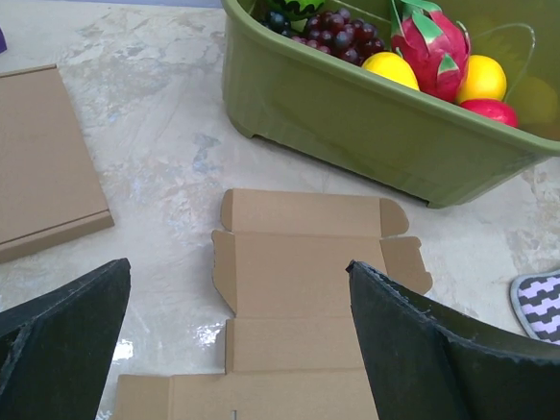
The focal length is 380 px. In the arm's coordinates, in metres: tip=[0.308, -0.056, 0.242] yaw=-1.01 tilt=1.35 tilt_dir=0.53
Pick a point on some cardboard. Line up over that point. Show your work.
Cardboard: at (25, 194)
Spot straight below the gripper: (206, 350)
Error right in the picture ≈ -0.178 m
Error up in the picture ≈ 0.127 m
Picture right, in the arm's axes = (cos(yaw), sin(yaw)) = (cos(-1.01), sin(-1.01)) = (0.532, -0.847)
Picture up, in the arm's axes = (-sin(yaw), cos(yaw)) = (0.847, 0.532)
Move = error right · picture right + error up · picture up = -0.178 · (0.532, -0.847) + 0.127 · (0.847, 0.532) = (0.013, 0.218) m
Goal = tip + move = (0.308, -0.056) + (0.013, 0.218) = (0.321, 0.162) m
Distance to move = √(0.013² + 0.218²) = 0.218 m
Lined up to begin with (within 0.02 m)? 0.218 ≥ 0.02, so no
